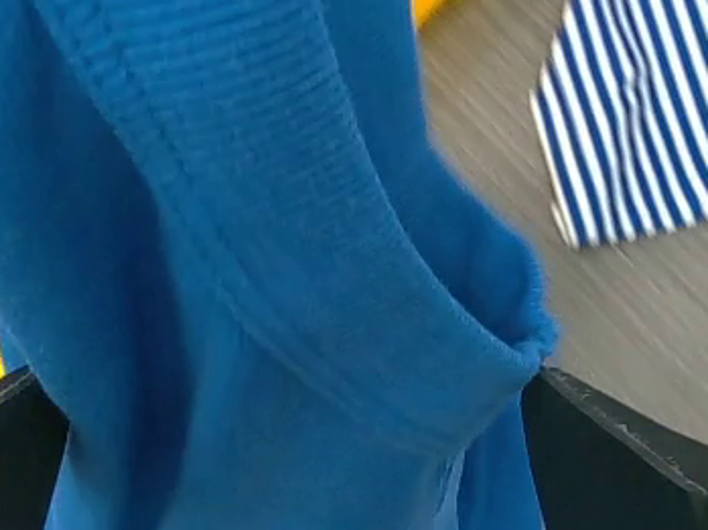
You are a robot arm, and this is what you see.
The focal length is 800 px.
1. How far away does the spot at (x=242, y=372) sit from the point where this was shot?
0.108 metres
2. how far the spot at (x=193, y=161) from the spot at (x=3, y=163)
0.021 metres
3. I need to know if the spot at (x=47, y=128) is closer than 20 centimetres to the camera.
Yes
